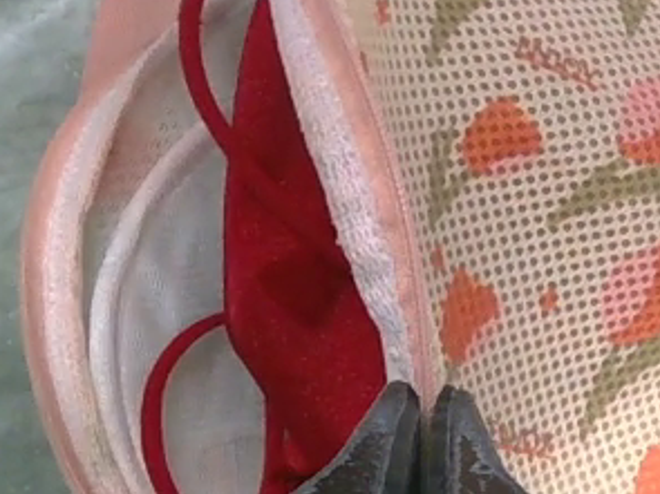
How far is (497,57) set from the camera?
0.228 metres

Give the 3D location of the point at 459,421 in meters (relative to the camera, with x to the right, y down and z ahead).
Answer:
(0.017, 0.022, 0.120)

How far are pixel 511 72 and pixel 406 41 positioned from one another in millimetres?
27

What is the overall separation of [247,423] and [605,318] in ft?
0.301

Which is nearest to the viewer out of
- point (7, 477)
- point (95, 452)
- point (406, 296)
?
point (406, 296)

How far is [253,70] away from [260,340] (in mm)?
65

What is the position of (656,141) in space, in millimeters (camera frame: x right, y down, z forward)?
(82, -26, 234)

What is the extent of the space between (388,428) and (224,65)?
151 millimetres

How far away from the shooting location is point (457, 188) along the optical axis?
0.221 m

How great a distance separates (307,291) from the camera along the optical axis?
0.720ft

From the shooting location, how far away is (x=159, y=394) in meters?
0.234

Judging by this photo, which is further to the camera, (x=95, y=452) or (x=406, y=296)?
(x=95, y=452)

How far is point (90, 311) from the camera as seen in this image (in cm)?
22.6

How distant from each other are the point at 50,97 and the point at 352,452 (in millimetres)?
169

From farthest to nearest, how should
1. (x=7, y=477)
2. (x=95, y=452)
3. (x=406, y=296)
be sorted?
1. (x=7, y=477)
2. (x=95, y=452)
3. (x=406, y=296)

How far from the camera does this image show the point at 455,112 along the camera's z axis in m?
0.223

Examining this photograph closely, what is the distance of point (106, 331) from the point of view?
0.225 m

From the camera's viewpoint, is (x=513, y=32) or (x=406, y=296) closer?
(x=406, y=296)

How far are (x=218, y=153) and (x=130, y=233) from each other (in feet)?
0.097

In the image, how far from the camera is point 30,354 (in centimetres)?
21.7

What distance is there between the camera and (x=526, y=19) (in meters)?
0.232

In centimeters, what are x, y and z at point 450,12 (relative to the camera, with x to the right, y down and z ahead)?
(2.9, -5.5, 22.7)
